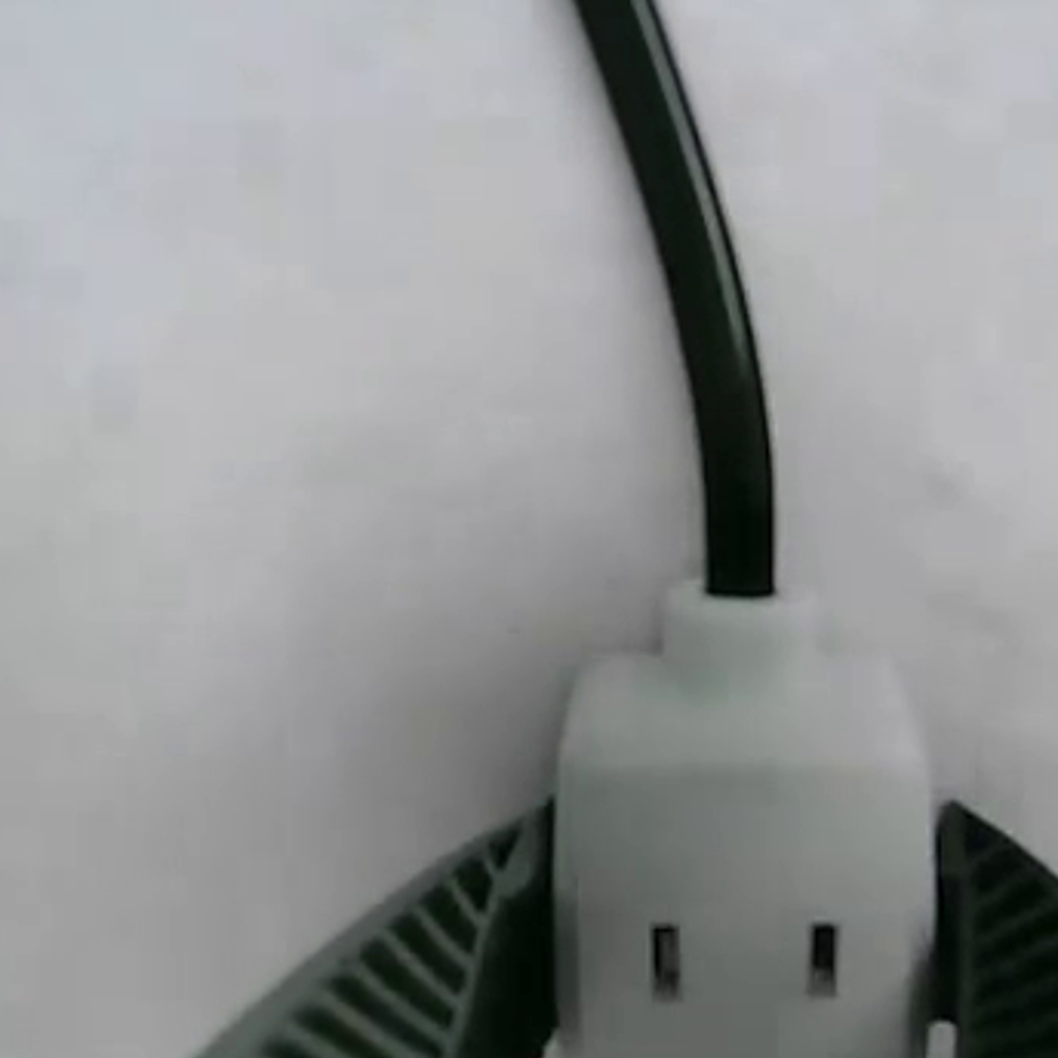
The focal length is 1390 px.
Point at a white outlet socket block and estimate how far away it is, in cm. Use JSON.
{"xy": [745, 791], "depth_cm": 10.9}
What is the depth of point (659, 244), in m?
0.109
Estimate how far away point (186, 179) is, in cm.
10.6
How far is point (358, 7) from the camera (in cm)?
10.0
